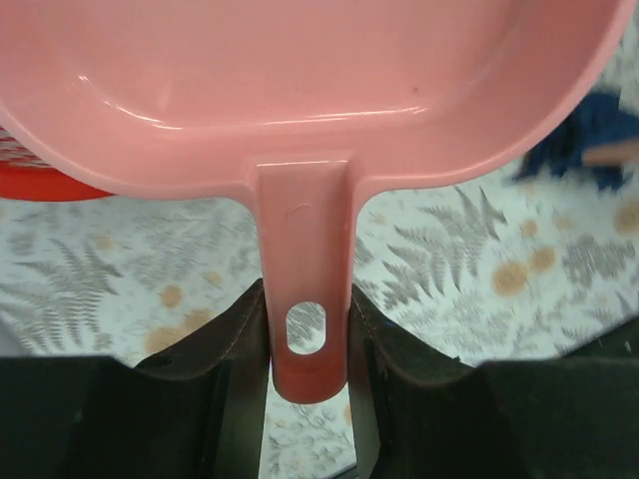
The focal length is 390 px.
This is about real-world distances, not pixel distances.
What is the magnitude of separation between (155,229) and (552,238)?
40.7cm

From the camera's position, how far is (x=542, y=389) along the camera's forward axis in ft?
0.108

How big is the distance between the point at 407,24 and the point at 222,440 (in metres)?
0.113

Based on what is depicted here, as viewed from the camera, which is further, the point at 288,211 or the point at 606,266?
the point at 606,266

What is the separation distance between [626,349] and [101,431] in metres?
0.575

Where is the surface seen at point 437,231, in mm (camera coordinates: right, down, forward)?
(128, -12, 398)

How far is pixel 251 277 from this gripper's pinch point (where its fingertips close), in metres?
0.249

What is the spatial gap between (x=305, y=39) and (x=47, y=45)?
6.7 cm

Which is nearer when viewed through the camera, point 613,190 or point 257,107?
point 257,107

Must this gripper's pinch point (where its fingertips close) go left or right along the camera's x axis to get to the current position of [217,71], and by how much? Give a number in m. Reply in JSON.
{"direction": "left", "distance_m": 0.026}

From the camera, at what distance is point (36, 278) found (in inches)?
14.68

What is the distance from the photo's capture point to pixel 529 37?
106 millimetres

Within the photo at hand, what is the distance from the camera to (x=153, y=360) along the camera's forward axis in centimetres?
7.6

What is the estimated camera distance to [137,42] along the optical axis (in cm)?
10.5

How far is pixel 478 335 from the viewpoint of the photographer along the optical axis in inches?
16.77

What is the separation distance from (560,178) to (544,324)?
0.527ft

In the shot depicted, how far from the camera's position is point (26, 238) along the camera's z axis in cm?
36.5

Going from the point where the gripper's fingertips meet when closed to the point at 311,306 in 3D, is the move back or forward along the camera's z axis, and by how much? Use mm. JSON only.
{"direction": "forward", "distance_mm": 253}

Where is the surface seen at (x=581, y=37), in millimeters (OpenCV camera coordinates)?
(64, -49, 91)

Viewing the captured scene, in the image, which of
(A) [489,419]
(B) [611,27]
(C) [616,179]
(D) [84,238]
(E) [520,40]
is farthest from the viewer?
(C) [616,179]

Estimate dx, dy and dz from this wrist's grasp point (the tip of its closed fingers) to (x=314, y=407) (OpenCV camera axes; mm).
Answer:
(4, 162, 277)

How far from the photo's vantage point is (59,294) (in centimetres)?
37.8

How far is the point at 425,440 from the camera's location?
0.058m

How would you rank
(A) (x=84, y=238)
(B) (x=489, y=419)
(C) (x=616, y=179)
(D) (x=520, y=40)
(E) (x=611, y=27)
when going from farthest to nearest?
(C) (x=616, y=179), (A) (x=84, y=238), (D) (x=520, y=40), (E) (x=611, y=27), (B) (x=489, y=419)

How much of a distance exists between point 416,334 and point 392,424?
0.371 m

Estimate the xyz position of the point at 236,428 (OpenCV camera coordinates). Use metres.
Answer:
(-0.017, 0.041, 0.086)

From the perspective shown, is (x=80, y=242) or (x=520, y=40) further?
(x=80, y=242)
